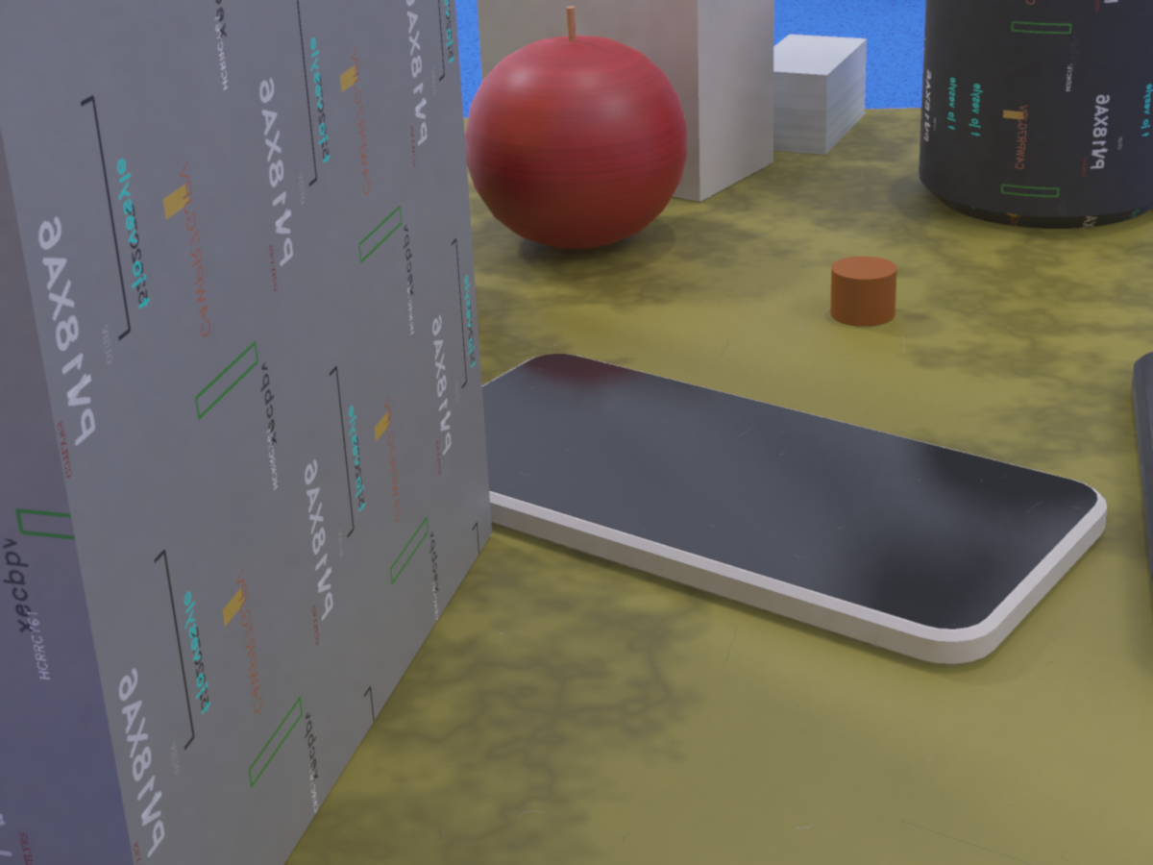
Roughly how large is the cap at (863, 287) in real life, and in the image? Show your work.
Real size ~ 2.0 cm
Edge pixels: (862, 326), (864, 257)
Apparent size = sqrt((864 - 862)**2 + (326 - 257)**2) = 69 px
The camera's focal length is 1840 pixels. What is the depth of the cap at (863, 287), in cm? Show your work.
Depth = focal length * real size / apparent size = 1840 * 2.0 / 69 = 53.3 cm
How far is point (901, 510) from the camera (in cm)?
39.8
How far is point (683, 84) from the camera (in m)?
0.600
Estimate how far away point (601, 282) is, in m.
0.552
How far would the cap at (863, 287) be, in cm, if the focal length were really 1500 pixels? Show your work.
Depth = focal length * real size / apparent size = 1500 * 2.0 / 69 = 43.5 cm
